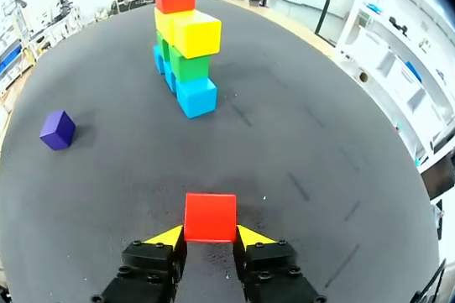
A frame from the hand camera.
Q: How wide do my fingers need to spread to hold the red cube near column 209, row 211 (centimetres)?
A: 3.0 cm
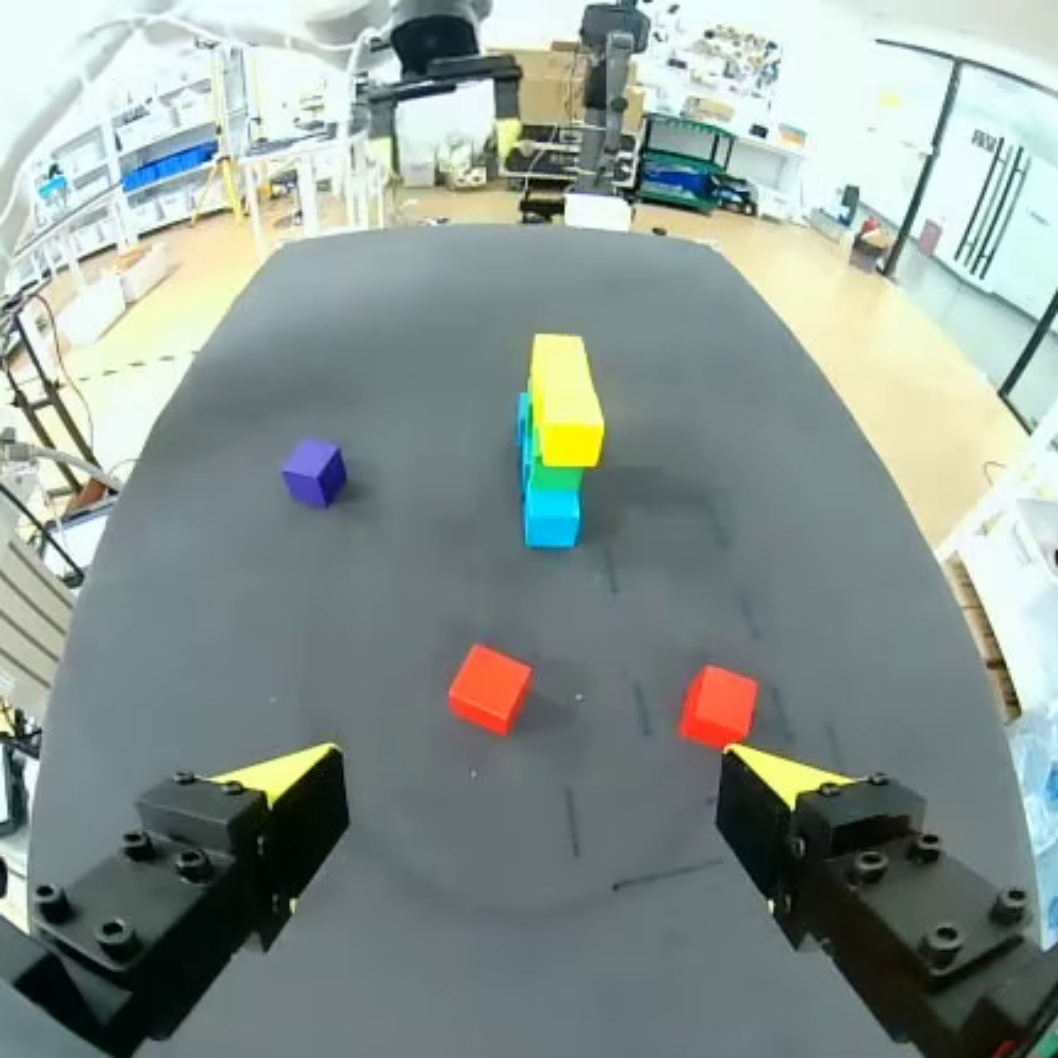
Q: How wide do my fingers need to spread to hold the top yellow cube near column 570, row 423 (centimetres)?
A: 3.4 cm
